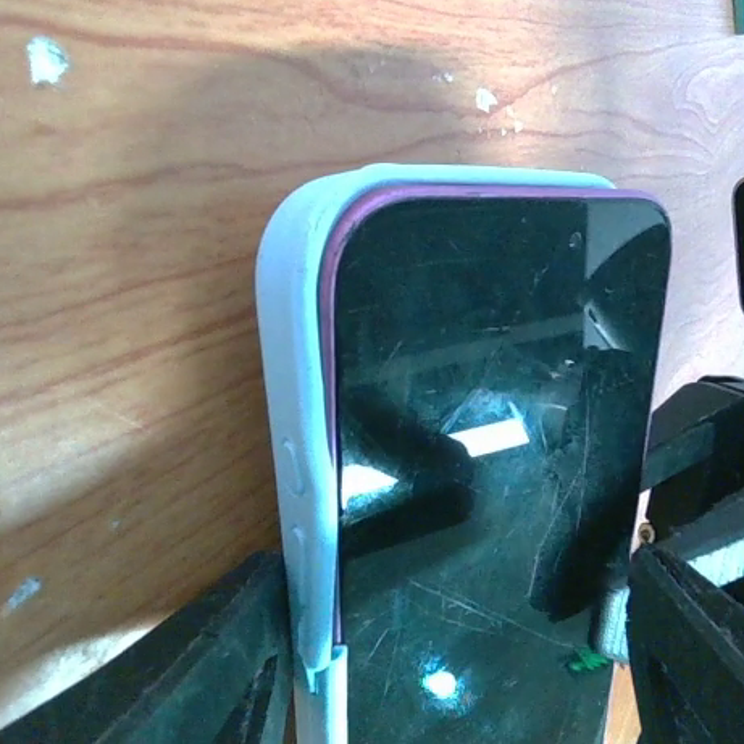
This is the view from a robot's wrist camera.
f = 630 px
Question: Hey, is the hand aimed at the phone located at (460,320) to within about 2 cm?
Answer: Nope

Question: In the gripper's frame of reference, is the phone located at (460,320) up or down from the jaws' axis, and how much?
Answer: Up by 4.1 cm

